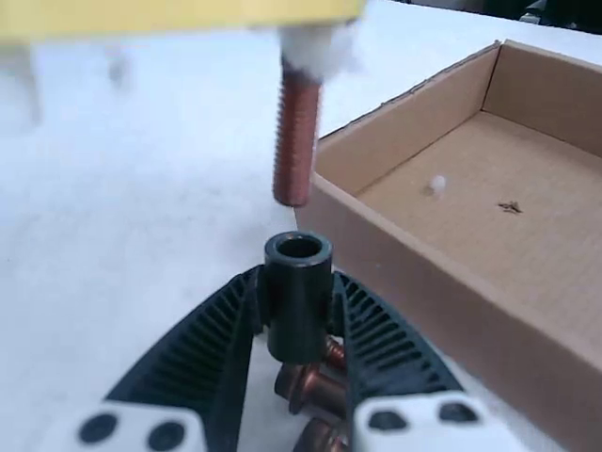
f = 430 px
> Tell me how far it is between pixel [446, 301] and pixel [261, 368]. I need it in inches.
2.8
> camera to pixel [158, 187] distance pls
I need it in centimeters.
25.3
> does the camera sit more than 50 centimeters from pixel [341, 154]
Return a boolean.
False
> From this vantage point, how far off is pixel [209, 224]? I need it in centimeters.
22.2
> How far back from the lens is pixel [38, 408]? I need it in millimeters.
156
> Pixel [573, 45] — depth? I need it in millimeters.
327
